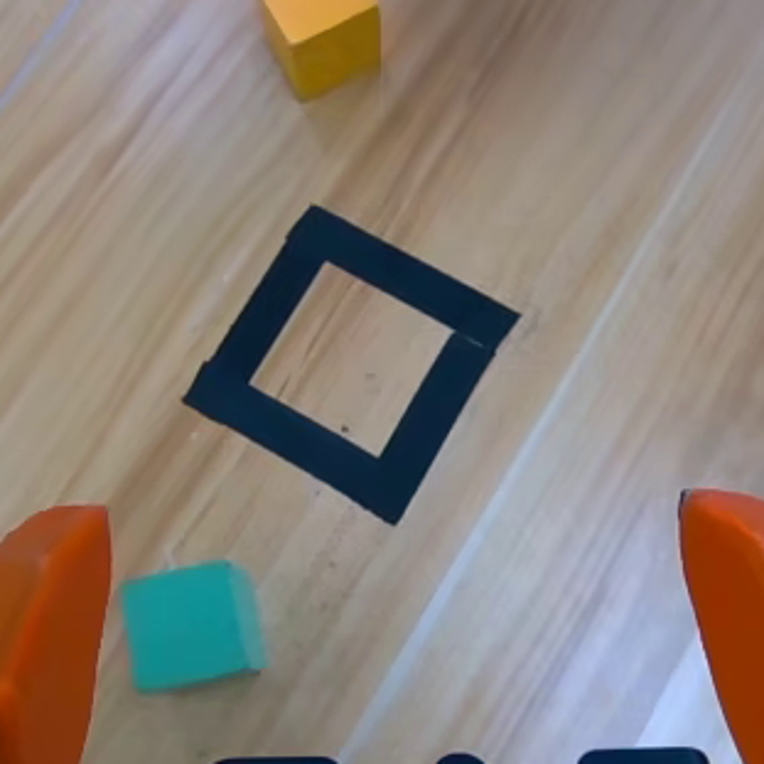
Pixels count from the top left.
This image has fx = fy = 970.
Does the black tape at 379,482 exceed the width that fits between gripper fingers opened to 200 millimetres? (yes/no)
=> No
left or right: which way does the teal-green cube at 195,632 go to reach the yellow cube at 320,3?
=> Right
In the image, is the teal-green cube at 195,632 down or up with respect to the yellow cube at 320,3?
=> Down
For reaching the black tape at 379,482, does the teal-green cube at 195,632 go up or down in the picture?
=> Up
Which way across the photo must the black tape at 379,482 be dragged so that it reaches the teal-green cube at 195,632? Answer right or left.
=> Left
